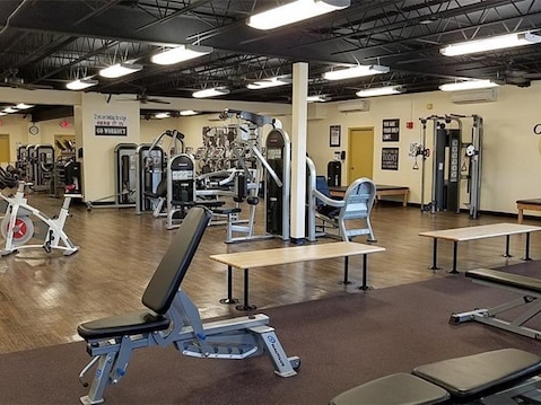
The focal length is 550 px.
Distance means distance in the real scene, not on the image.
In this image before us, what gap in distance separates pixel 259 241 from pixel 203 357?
4.69 meters

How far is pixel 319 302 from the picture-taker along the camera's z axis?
470cm

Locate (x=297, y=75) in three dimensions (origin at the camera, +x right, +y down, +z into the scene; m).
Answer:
(0.37, -1.74, 7.59)

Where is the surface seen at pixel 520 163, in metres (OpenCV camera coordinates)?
(4.87, -0.77, 11.03)

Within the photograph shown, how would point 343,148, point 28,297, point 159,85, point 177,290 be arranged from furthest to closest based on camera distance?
point 343,148 > point 159,85 > point 28,297 > point 177,290

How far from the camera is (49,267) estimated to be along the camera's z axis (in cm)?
596

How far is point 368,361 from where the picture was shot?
11.3ft

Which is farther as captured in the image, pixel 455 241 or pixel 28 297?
pixel 455 241

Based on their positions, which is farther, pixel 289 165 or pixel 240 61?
pixel 240 61

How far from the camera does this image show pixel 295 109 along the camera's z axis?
297 inches

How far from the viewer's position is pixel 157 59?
713 centimetres

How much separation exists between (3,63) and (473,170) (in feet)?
30.4

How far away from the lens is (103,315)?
14.0 ft

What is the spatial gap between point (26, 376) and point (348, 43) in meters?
6.18

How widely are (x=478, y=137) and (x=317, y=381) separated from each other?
9.35 metres

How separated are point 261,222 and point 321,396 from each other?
6.98 metres

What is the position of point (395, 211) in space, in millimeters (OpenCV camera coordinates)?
(2675, 193, 11959)

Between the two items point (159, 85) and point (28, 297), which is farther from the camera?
point (159, 85)

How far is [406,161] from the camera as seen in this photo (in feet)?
43.4

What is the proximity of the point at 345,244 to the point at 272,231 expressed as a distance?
273 centimetres

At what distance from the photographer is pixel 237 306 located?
180 inches

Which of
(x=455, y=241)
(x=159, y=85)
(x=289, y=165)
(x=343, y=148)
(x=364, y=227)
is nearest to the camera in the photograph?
(x=455, y=241)

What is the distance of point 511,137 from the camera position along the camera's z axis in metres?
11.1
